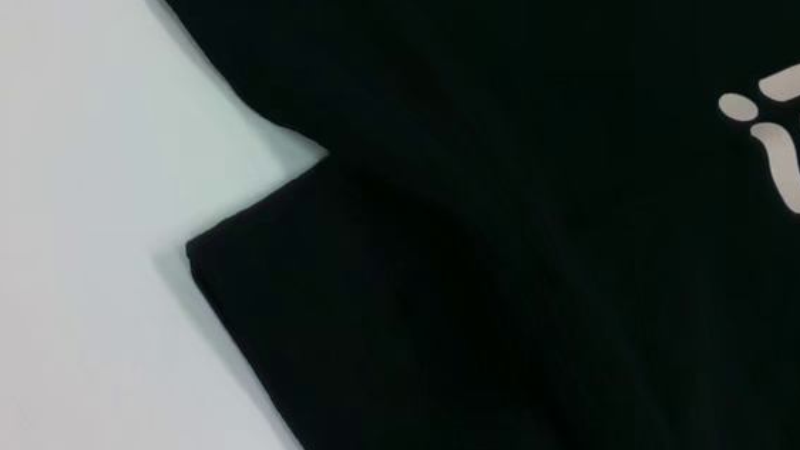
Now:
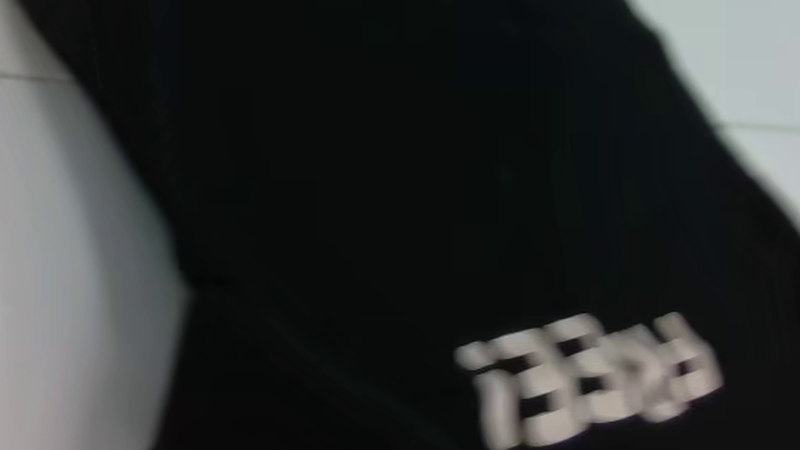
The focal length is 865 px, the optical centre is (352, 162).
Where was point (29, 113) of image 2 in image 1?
out of view
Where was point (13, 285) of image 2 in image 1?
[109, 140]
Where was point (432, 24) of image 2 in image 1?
out of view
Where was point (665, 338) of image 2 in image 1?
out of view
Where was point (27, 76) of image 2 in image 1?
out of view
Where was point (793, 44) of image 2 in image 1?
out of view
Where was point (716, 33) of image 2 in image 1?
out of view
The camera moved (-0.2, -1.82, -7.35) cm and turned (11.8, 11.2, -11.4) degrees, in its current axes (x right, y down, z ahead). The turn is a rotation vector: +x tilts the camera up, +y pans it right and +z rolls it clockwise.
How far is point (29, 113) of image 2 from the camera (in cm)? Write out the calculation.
Match in image 1: out of view, so can't triangulate
Depth by eye: about 35.8 cm
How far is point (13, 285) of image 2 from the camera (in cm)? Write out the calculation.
Match in image 1: (109, 140)
Lens distortion: small
With the camera's turn undone = (109, 140) rotated by (-11.8, -11.2, 11.4) degrees = (-98, 254)
Disparity in x = -98 - 13 = -111 px
Pixels from centre = -98 - 352 = -450 px
Depth = (focal length * move right - pixels from centre * move ahead) / disparity = (865 * (-0.2) - (-450) * (-7.35)) / (-111) = (-173 - 3307.5) / (-111) = -3480.5 / (-111) = 31.4 cm
